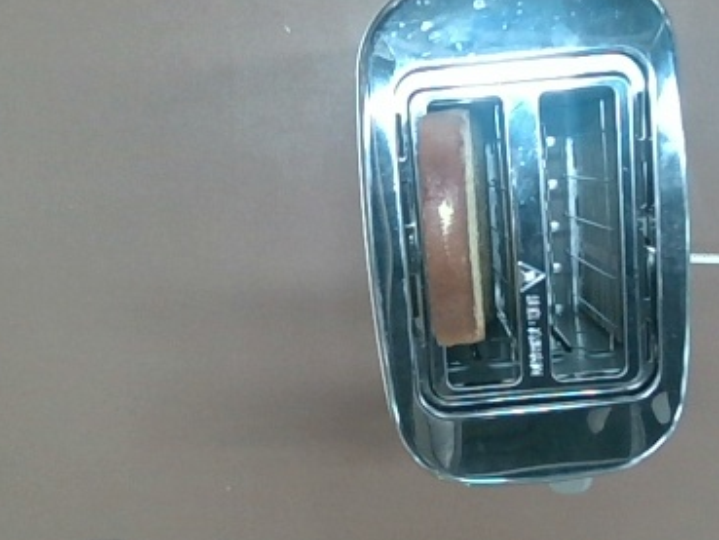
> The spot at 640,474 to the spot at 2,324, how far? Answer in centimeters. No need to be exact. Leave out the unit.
49
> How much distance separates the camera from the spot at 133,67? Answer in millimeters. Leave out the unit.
540
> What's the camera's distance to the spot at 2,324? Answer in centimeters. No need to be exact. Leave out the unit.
57
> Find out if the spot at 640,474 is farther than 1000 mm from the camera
no
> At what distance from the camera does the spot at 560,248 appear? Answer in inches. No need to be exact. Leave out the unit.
17
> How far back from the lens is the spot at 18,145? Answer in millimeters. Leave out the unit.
553
